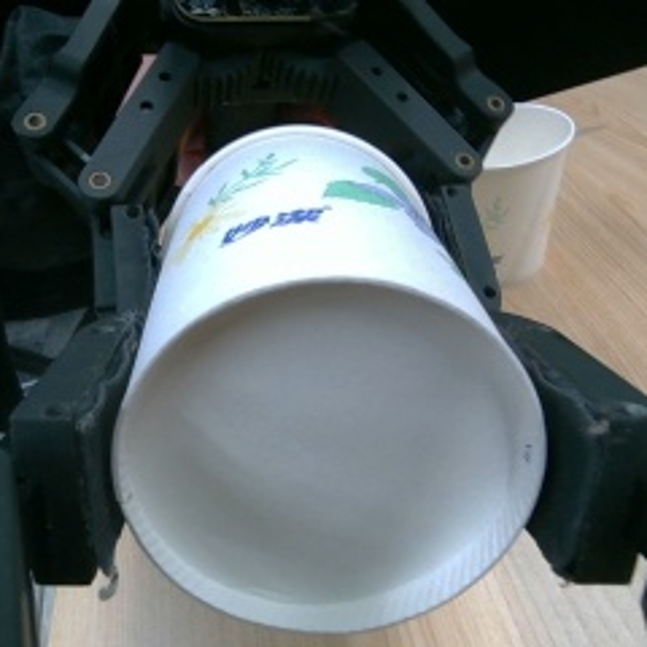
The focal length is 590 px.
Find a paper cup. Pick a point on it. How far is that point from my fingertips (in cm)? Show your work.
Where the fingertips would meet: at (309, 357), depth ~ 11.2 cm
Paper cup: at (330, 440), depth ~ 7.2 cm
Forward = object depth - fingertip depth = 7.2 - 11.2 = -4.0 cm
Right of the fingertips ~ -0.1 cm
Down from the fingertips ~ 0.8 cm
Distance = sqrt(forward**2 + right**2 + down**2) = sqrt((-4.0)**2 + (-0.1)**2 + 0.8**2) = 4.1 cm
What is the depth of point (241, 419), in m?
0.07
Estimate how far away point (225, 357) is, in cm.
6.8
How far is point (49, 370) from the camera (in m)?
0.08
